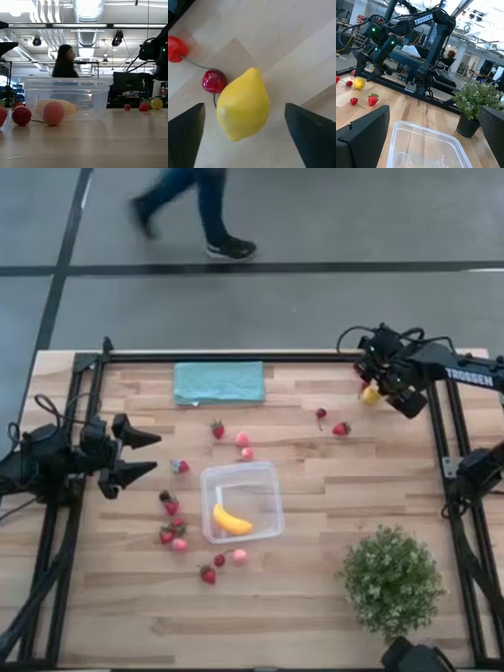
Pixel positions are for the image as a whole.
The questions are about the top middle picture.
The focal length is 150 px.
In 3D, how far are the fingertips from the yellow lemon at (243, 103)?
7 millimetres

